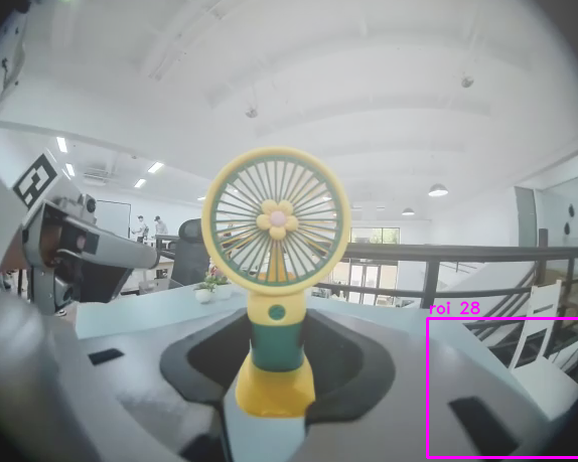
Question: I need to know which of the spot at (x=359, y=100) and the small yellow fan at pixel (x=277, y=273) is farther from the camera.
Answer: the spot at (x=359, y=100)

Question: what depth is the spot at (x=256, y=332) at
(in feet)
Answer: 0.3 feet

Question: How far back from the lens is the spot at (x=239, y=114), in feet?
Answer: 8.5 feet

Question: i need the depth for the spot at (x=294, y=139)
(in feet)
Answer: 11.9 feet

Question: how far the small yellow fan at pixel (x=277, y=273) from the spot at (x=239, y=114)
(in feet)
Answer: 12.0 feet

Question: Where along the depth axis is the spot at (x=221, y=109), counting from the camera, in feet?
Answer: 7.8 feet

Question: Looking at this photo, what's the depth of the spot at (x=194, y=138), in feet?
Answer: 7.7 feet

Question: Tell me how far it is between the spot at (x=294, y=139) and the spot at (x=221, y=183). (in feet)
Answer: 14.0 feet

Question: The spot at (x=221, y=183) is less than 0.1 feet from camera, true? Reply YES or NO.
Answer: NO

